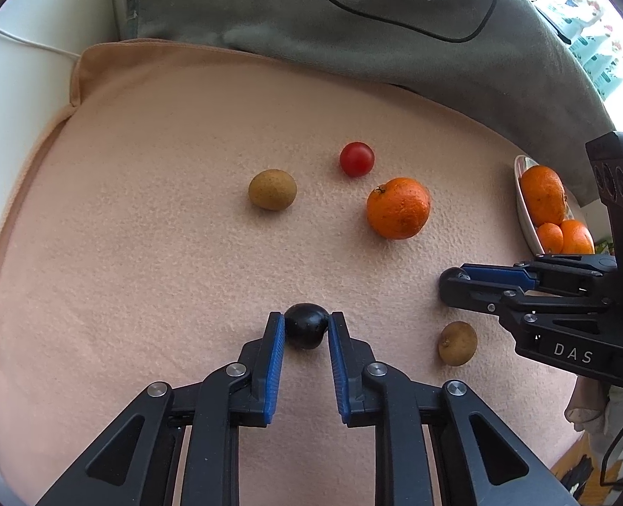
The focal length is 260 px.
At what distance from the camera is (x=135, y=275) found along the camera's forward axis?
0.118 m

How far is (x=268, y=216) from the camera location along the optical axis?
0.493 ft

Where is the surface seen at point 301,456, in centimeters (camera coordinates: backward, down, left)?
(-10.5, 10.5, 0.4)

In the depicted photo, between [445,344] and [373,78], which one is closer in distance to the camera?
[445,344]

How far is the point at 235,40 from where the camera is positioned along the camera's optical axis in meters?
0.181

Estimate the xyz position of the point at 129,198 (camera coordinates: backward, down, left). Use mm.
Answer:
(-131, -33, 112)

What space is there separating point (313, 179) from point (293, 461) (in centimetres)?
16.8

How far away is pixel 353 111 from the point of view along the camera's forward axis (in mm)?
205

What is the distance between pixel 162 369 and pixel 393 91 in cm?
30.7

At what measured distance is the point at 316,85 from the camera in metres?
0.207

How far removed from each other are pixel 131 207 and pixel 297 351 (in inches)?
5.02

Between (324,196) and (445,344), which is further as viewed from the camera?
(324,196)

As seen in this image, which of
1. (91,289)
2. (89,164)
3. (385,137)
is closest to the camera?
(91,289)

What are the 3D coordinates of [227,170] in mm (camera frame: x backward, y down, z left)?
(-154, -52, 53)

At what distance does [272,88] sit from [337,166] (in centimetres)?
9.7

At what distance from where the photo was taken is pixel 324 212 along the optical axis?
6.33 inches

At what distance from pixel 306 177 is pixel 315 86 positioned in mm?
111

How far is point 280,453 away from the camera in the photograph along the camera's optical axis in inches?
4.09

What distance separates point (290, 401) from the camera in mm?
116

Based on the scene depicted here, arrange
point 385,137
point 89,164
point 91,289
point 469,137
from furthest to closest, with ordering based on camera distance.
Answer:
point 469,137, point 385,137, point 89,164, point 91,289

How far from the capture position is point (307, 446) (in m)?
0.108

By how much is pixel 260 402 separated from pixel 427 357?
0.385ft

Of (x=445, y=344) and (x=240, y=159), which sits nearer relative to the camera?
(x=445, y=344)
